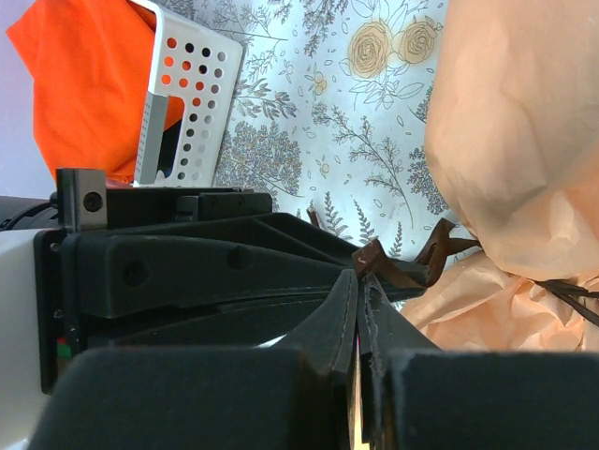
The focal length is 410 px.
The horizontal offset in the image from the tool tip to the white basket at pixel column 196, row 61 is 14 centimeters to the left.
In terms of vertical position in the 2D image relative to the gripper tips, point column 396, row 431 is further down.
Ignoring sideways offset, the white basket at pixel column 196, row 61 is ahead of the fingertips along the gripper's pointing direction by 25 centimeters.
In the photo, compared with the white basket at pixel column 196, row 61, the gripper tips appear lower.
